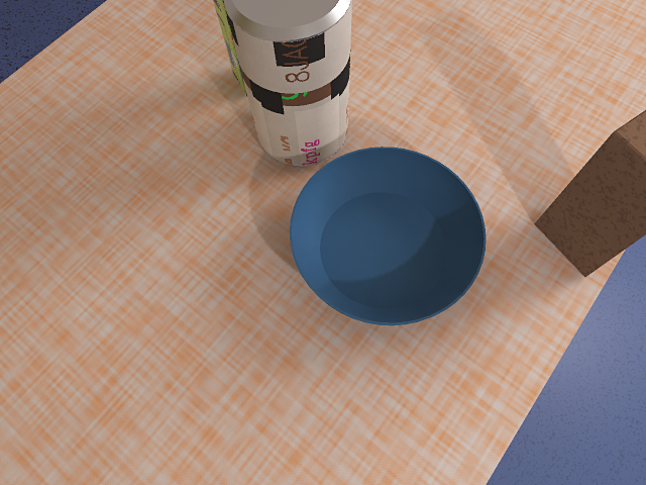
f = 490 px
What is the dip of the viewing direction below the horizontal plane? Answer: 67 deg
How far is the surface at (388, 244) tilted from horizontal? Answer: 0 deg
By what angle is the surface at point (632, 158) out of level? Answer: 90 deg
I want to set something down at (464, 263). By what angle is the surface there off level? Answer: 59 deg
